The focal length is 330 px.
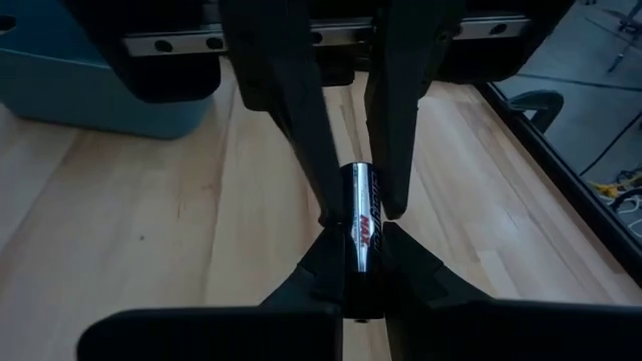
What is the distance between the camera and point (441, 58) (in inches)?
5.13

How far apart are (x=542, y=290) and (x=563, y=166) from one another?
7.39 inches

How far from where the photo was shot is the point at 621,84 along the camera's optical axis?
119.58 inches

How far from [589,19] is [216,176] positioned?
19.521 ft

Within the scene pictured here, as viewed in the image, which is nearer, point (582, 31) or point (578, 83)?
point (578, 83)

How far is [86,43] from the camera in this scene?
381mm

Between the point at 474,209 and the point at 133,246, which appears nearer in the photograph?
the point at 133,246

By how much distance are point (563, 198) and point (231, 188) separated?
14.65 inches

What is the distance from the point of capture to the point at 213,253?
0.250 meters

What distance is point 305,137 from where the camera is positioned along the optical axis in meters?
0.104

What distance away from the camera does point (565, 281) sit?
11.48 inches

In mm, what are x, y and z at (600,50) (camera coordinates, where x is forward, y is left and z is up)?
(3617, -3098, 1463)

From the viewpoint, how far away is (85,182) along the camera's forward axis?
0.275 meters

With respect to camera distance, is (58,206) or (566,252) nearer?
(58,206)

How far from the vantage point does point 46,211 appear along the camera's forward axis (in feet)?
0.819

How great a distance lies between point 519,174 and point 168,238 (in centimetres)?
38.8

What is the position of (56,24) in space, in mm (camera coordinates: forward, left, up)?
(353, 290, 171)

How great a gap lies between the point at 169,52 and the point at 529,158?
0.441m

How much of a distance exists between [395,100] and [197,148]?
26.5 cm

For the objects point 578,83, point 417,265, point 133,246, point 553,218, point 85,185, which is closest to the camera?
point 417,265

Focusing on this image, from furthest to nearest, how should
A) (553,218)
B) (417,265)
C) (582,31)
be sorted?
1. (582,31)
2. (553,218)
3. (417,265)

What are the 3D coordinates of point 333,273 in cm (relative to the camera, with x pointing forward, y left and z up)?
(7.1, -0.2, -2.0)

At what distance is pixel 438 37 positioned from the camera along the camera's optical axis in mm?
120
